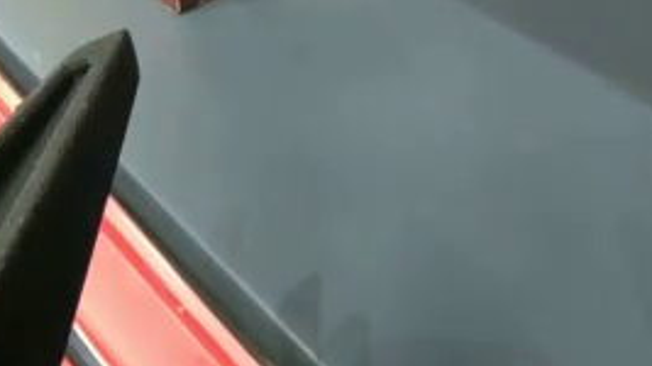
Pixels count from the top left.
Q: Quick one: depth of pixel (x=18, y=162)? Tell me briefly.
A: Close to 10.1 cm.
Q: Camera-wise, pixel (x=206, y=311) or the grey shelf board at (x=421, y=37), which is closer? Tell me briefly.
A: Pixel (x=206, y=311), it seems.
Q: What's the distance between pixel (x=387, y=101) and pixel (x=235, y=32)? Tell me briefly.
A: 6.7 cm or so.
